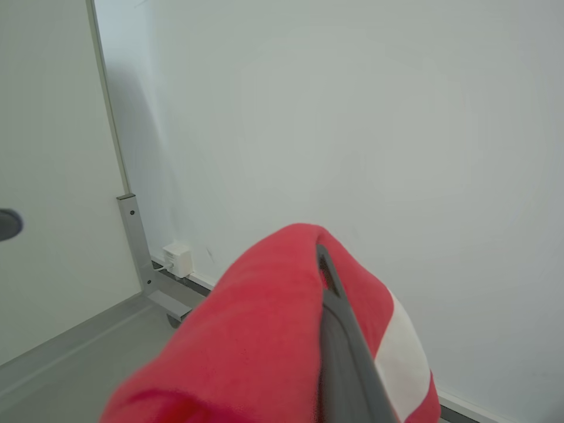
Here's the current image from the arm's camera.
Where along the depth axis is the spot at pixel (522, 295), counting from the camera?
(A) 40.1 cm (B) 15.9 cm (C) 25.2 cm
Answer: (A)
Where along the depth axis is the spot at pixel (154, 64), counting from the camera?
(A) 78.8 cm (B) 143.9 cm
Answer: (A)
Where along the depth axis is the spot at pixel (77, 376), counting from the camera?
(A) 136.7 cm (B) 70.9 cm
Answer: (B)
